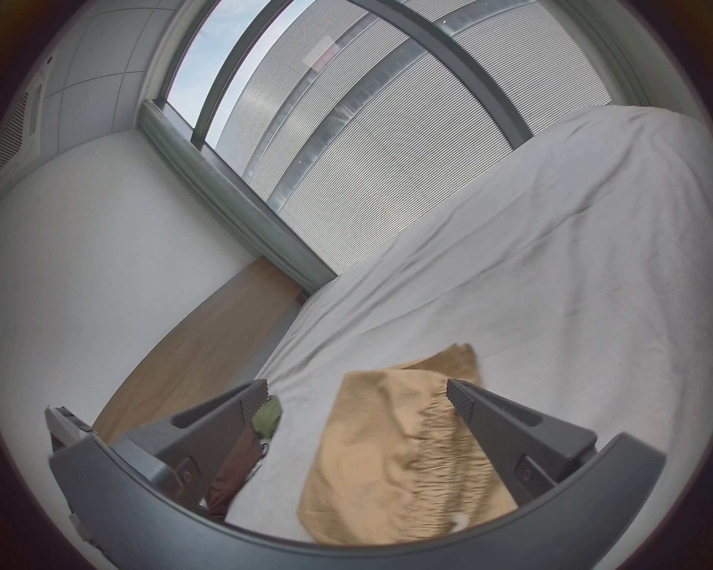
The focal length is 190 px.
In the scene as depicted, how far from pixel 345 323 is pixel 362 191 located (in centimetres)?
79.6

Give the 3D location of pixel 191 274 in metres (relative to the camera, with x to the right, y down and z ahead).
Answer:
(-0.999, -0.063, 0.944)

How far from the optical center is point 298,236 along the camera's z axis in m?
1.296

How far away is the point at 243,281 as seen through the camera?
44.23 inches

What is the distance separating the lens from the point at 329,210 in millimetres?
1139

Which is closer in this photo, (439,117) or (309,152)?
(439,117)

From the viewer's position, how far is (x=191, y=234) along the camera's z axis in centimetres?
104.6

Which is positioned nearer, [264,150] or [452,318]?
[452,318]

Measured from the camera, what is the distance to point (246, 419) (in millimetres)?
67

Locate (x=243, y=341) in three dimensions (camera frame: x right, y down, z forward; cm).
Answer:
(-61.8, 30.8, 94.4)

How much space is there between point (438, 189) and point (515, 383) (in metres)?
1.013

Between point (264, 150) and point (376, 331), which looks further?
point (264, 150)

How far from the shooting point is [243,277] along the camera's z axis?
3.733 feet

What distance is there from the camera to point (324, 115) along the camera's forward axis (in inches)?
33.35

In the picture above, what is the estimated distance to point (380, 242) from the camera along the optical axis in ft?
3.759

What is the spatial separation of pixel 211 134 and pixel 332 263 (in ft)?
4.734

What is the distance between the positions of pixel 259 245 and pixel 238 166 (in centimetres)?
63.6

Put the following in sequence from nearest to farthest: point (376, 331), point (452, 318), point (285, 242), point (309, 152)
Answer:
1. point (452, 318)
2. point (376, 331)
3. point (309, 152)
4. point (285, 242)

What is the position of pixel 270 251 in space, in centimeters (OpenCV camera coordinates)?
(-58.9, -23.6, 125.2)

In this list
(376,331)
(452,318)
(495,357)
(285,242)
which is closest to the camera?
(495,357)

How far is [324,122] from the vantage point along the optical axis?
2.844ft

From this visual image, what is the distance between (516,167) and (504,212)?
12.45 inches

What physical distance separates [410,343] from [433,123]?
104.2cm
